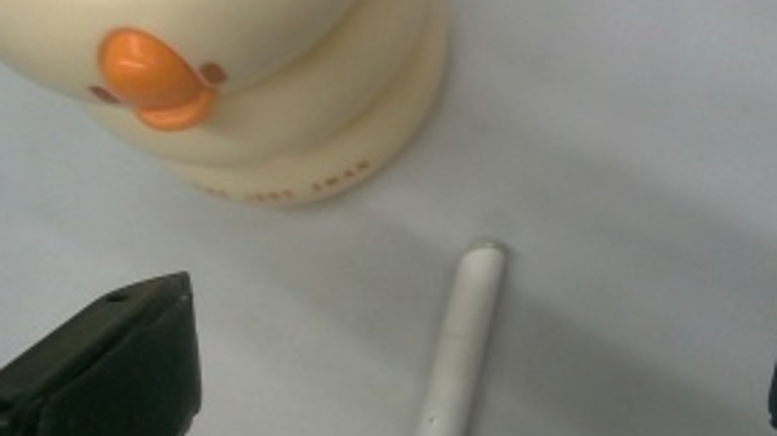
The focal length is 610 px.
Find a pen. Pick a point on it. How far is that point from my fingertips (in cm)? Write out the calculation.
Where the fingertips would meet: at (469, 300), depth: about 11.2 cm
Pen: at (443, 434), depth: about 16.7 cm
Forward = object depth - fingertip depth = 16.7 - 11.2 = 5.5 cm
Right of the fingertips: about -0.3 cm
Down from the fingertips: about 4.0 cm
Total distance = sqrt(forward^2 + right^2 + down^2) = sqrt(5.5^2 + (-0.3)^2 + 4.0^2) = 6.8 cm
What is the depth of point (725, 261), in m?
0.173
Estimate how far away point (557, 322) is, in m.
0.176
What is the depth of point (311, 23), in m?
0.117
